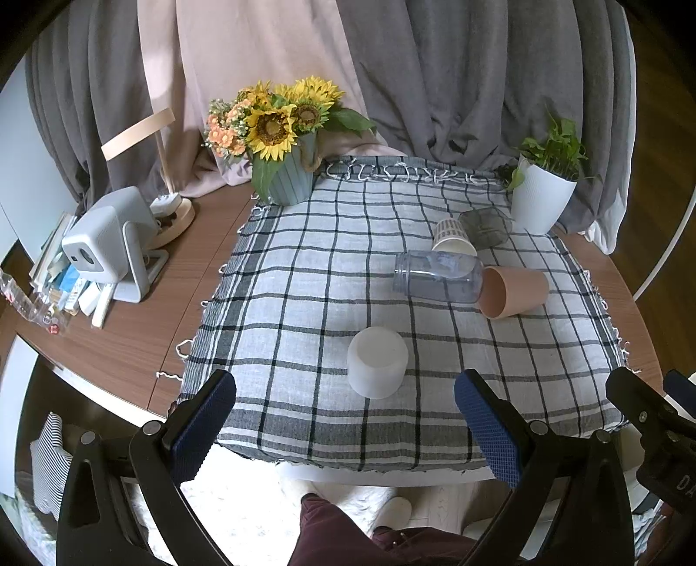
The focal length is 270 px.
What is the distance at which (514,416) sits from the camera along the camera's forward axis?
0.069 m

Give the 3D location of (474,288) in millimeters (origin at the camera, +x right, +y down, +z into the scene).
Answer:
(172, -9, 327)

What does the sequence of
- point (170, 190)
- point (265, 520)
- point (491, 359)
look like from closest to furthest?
point (491, 359), point (170, 190), point (265, 520)

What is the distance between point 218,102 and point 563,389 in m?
0.687

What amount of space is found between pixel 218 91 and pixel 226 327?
51.4cm

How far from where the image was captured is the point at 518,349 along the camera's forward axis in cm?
31.2

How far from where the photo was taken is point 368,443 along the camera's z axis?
257mm

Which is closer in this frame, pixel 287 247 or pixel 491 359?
pixel 491 359

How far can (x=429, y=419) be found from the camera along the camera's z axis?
26.8 cm

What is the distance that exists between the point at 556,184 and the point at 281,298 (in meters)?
0.548

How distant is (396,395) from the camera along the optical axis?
290 millimetres

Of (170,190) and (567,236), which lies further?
(170,190)

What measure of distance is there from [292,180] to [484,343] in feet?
1.494

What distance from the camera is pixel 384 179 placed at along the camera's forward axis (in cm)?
60.5

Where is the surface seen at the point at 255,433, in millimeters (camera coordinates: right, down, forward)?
(-102, 158, 266)

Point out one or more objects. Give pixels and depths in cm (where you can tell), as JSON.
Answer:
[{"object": "checked cloth", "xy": [305, 270], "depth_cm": 42.0}, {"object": "grey projector", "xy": [109, 248]}, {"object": "round wooden table", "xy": [131, 340], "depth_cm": 35.2}, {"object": "white cup", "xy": [377, 362], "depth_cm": 25.4}]

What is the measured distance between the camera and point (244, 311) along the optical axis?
1.232ft

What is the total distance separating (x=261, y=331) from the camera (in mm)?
353
